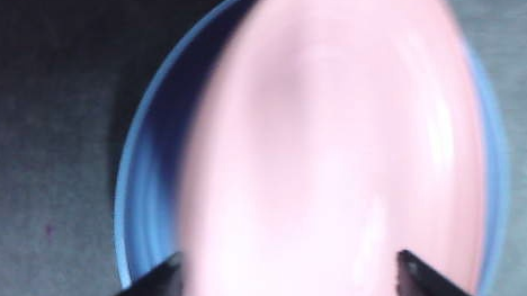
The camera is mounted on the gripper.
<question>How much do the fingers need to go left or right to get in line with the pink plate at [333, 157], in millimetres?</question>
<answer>17 mm right.</answer>
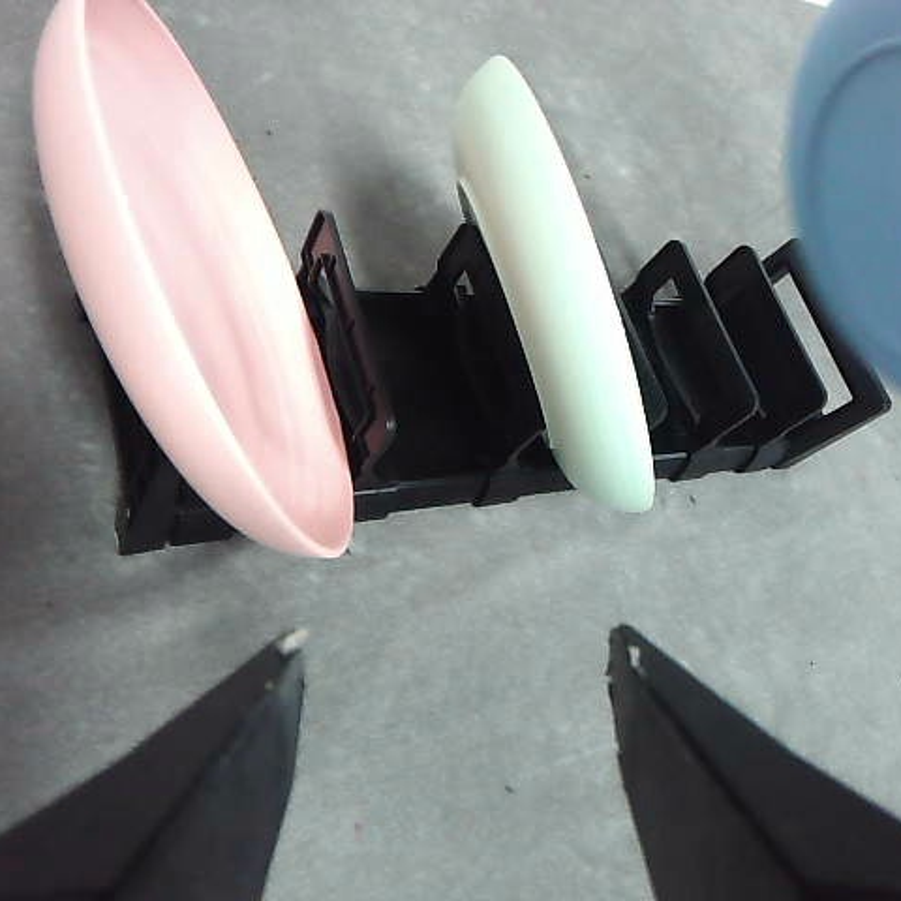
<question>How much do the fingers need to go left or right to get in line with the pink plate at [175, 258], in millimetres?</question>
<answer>102 mm left.</answer>
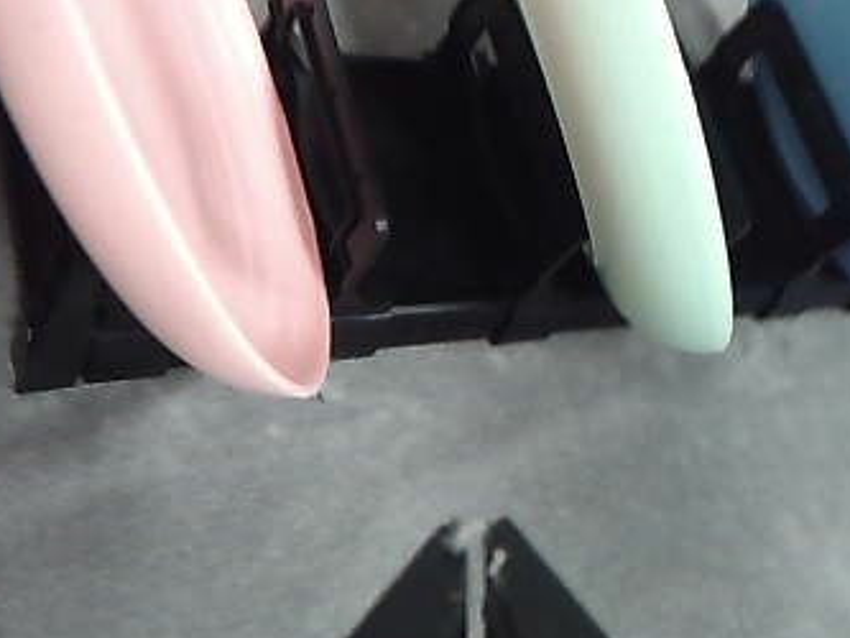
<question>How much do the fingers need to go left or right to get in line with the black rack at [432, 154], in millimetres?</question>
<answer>18 mm left.</answer>
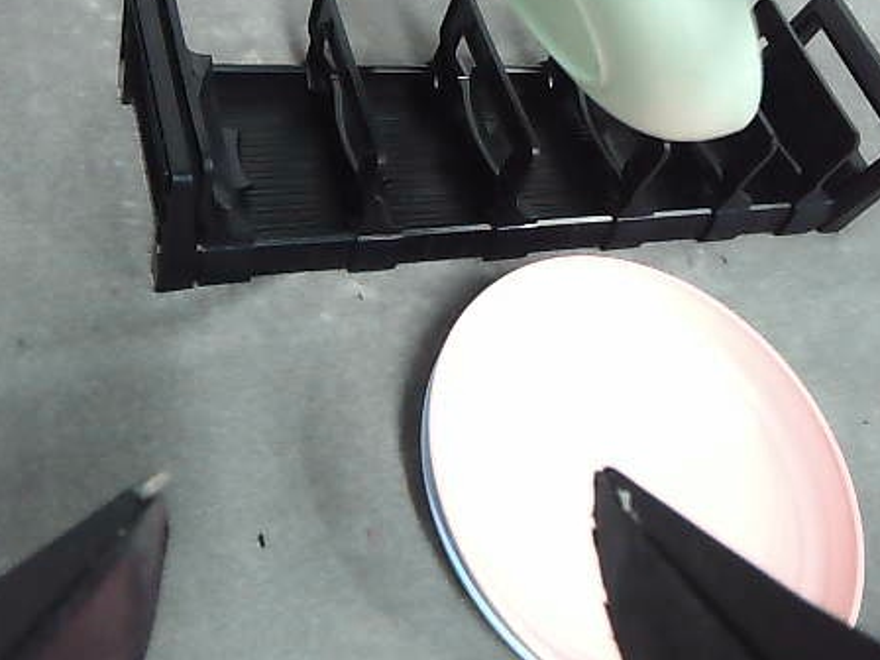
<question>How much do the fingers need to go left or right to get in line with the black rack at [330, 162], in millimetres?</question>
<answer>27 mm left.</answer>
